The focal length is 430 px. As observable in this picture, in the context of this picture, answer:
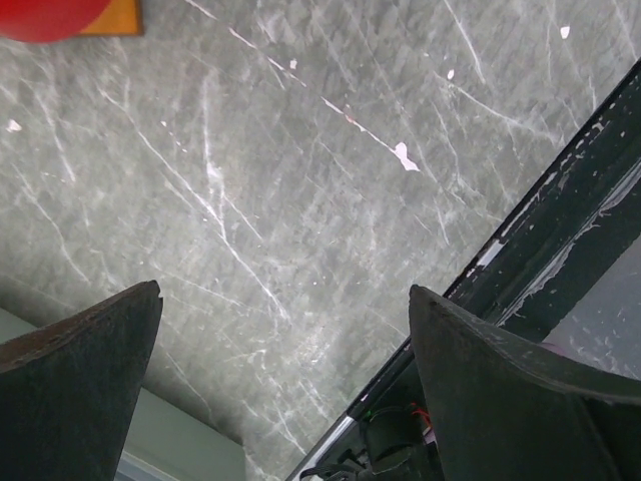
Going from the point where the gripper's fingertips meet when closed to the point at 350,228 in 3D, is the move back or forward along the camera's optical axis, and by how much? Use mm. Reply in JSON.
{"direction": "forward", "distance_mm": 281}

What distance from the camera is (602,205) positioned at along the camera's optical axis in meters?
0.439

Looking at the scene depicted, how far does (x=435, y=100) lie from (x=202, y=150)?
21.9cm

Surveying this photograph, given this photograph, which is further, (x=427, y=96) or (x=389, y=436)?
(x=389, y=436)

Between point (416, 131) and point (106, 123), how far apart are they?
285mm

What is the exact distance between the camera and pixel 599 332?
1.576 ft

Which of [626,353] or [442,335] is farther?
[626,353]

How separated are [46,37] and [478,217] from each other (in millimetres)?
380

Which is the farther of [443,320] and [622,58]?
[622,58]

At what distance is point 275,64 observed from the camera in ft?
1.254

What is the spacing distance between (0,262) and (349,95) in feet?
1.229

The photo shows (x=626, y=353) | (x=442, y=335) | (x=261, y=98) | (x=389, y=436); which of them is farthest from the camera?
(x=626, y=353)

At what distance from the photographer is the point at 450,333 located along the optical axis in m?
0.110

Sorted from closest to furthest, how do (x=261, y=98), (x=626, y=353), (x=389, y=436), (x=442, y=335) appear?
(x=442, y=335) < (x=261, y=98) < (x=389, y=436) < (x=626, y=353)

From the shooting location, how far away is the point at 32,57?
0.363 m

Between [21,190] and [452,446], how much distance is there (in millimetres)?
435

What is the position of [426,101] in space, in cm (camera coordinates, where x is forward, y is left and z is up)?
(40.2, -9.6, 12.7)

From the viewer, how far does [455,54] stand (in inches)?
15.47

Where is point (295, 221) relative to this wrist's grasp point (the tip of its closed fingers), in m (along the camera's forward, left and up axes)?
(0.274, 0.011, 0.036)

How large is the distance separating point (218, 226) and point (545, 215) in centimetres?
32.4

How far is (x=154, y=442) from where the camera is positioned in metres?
0.389

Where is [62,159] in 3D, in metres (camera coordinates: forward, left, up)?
(0.388, 0.240, 0.075)

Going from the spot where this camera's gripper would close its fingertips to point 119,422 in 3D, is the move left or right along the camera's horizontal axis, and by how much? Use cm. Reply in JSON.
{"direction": "left", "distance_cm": 4.2}

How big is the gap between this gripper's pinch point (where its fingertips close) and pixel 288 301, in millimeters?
300

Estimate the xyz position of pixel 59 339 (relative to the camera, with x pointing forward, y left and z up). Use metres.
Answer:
(0.090, 0.057, -0.021)

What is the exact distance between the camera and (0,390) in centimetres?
6.8

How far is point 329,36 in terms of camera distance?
0.379 m
